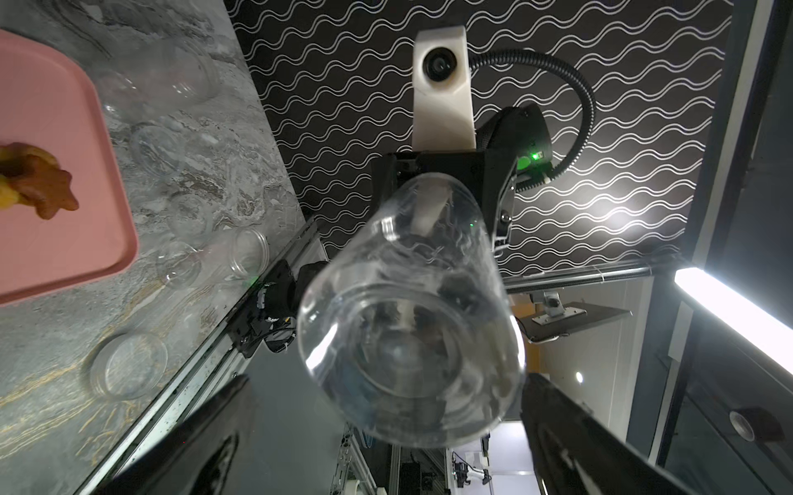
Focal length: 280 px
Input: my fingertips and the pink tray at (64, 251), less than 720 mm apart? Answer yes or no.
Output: yes
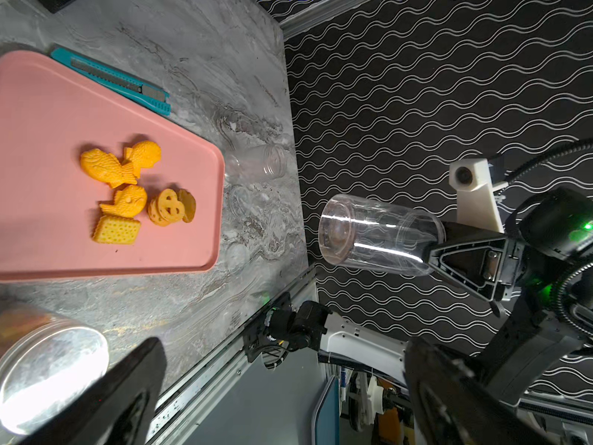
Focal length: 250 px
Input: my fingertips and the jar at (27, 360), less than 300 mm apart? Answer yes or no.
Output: yes
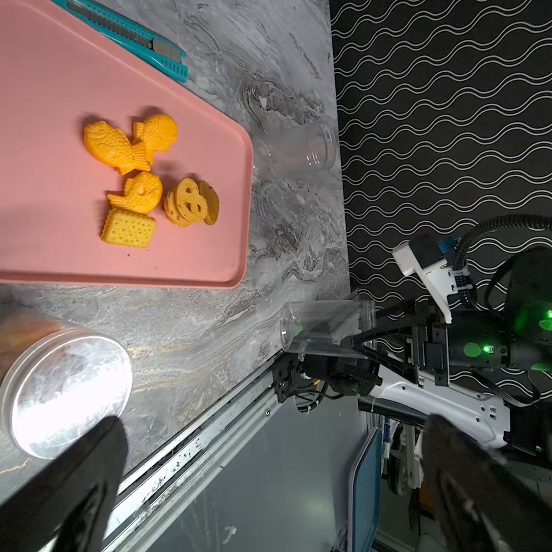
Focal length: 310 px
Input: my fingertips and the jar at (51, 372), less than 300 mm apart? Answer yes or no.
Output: yes
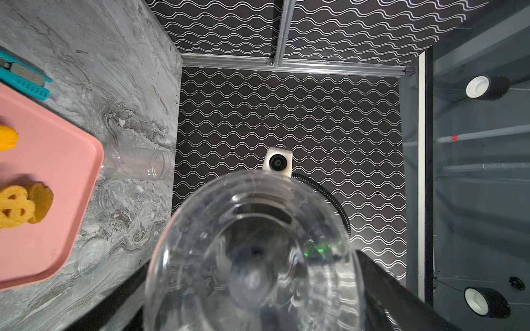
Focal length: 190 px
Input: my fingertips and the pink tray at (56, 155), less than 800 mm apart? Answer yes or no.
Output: yes
